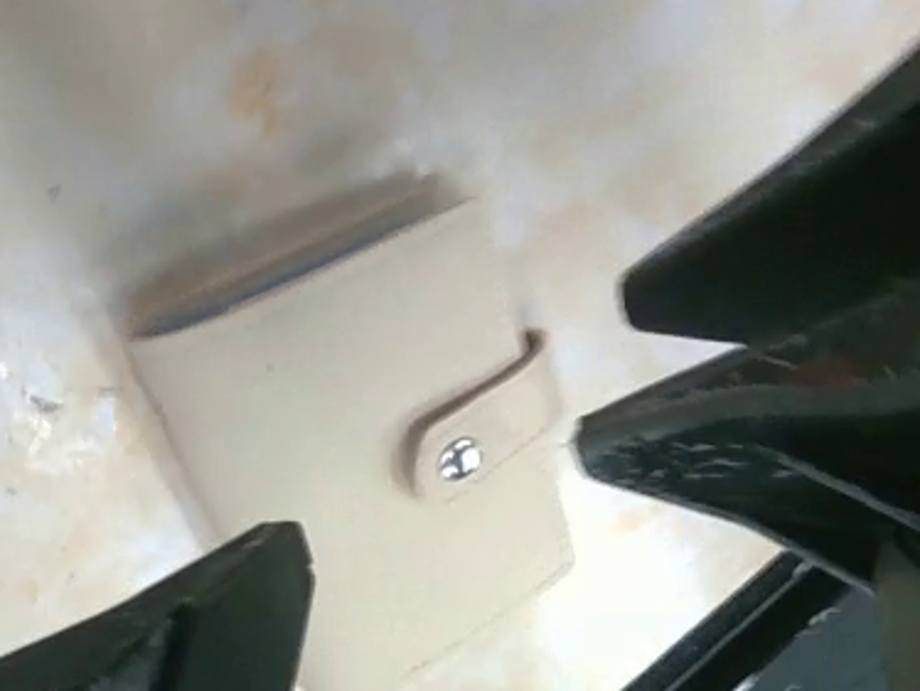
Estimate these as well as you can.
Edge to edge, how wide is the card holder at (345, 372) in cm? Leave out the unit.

8.4

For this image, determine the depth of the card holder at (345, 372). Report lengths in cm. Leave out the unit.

22.1

